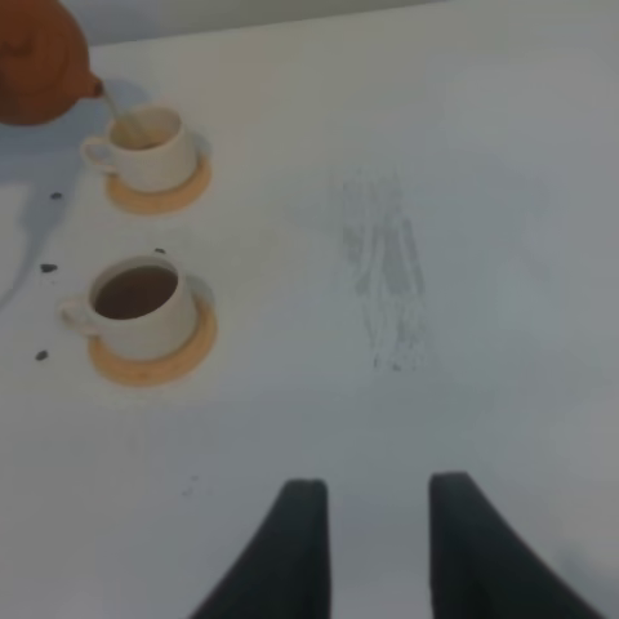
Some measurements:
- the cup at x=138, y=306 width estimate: 54 mm
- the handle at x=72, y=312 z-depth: 429 mm
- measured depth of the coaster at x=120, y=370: 424 mm
